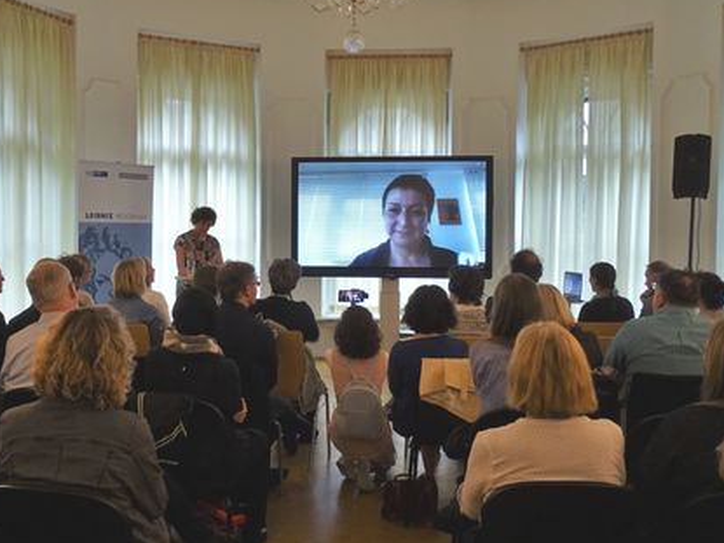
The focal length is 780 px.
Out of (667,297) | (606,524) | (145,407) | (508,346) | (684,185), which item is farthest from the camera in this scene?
(684,185)

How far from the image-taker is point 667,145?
7386mm

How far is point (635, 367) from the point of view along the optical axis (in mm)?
3651

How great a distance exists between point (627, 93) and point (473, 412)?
5.36 m

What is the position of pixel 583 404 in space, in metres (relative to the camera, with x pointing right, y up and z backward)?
(0.61, -0.37, -2.24)

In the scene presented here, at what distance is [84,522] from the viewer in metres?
1.92

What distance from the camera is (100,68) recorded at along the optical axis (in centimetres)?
737

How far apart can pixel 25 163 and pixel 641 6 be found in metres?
5.91

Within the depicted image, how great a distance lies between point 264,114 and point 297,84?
49 centimetres

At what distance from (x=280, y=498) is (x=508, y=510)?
221cm

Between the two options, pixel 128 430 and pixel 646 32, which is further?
pixel 646 32

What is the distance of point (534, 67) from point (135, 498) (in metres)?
7.22

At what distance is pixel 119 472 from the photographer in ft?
6.68

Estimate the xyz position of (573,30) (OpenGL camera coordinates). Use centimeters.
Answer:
(213, 245, -804)

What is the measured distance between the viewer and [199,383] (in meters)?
3.00

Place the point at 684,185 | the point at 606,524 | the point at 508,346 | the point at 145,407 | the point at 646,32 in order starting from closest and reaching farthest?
1. the point at 606,524
2. the point at 145,407
3. the point at 508,346
4. the point at 684,185
5. the point at 646,32

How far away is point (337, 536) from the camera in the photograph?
11.7ft

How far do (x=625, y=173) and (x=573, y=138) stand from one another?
26.6 inches

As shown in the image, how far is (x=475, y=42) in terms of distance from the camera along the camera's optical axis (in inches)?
333

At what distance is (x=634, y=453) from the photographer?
107 inches

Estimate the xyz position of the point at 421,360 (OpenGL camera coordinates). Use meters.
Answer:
(0.27, -0.41, -3.70)

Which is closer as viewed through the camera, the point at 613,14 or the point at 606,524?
the point at 606,524
